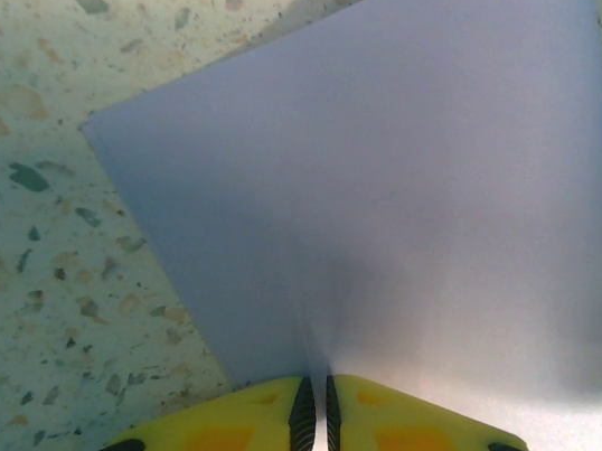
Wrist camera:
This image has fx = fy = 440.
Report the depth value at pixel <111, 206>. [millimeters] Around 68 mm.
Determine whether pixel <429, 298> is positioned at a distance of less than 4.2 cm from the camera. No.
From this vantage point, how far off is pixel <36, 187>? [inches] Around 2.5 in.
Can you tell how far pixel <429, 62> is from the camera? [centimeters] Around 9.1 cm.
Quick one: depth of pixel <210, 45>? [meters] Around 0.071 m.
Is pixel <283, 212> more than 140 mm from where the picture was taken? No.
